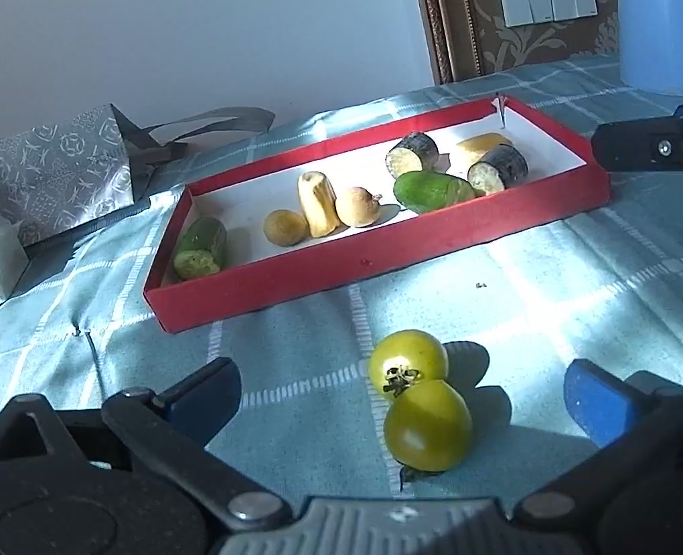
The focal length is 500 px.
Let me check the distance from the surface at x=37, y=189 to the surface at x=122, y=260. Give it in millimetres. 195 millimetres
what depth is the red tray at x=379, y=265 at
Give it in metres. 0.301 metres
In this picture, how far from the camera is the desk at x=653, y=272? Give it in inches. 9.4 inches
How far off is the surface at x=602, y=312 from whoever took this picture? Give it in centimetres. 22.8 centimetres
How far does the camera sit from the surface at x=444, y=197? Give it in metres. 0.310 metres
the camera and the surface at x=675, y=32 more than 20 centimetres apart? Yep
